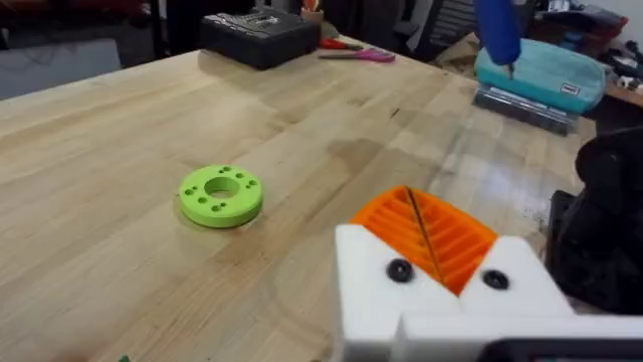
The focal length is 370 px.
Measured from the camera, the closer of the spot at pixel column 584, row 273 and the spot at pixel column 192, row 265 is the spot at pixel column 192, row 265.
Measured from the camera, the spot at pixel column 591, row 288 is 37.0 cm away.
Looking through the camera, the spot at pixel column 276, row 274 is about 34.4 cm away.
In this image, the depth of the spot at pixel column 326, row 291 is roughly 33.9 cm.
